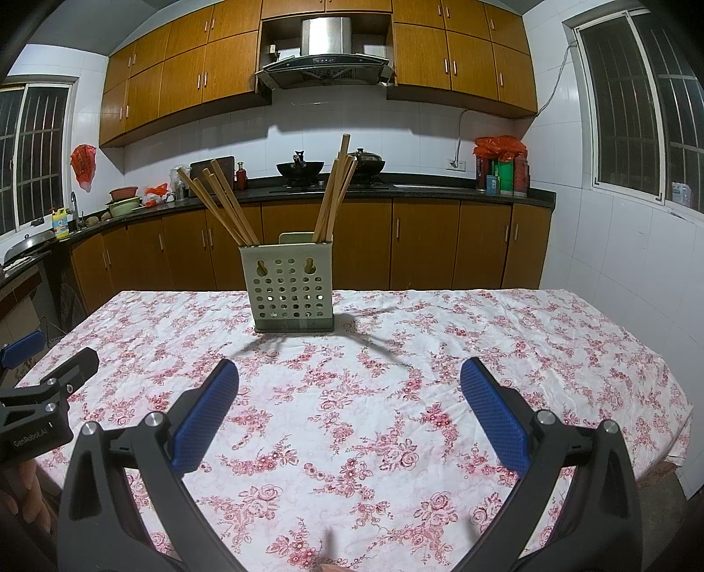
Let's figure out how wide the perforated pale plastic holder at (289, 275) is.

About 12.8 centimeters.

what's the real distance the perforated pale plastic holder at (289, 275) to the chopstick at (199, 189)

About 17.4 centimeters.

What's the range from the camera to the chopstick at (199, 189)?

About 28.6 centimeters.

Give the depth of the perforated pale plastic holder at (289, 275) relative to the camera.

About 37.8 centimeters.

